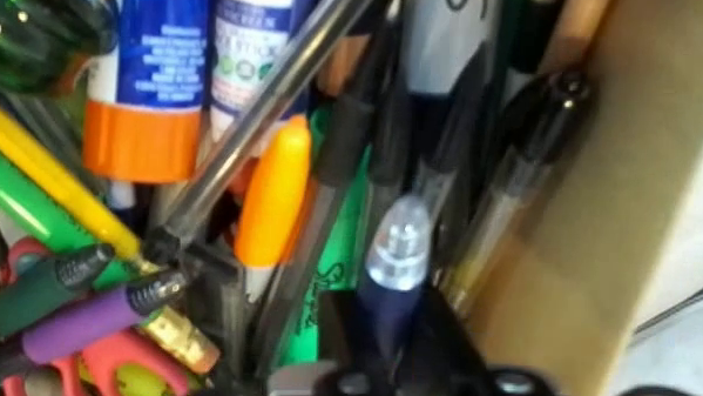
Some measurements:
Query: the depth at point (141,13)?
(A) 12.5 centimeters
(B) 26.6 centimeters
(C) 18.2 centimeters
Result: C
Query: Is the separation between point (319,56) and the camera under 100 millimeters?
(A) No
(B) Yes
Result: A
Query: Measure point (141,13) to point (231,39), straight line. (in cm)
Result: 2.0 centimeters.
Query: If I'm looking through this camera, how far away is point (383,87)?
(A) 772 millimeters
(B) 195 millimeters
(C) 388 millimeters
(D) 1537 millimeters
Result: B
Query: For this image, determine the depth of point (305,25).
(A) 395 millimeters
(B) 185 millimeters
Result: B
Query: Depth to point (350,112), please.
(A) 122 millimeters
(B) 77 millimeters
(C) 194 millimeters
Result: C
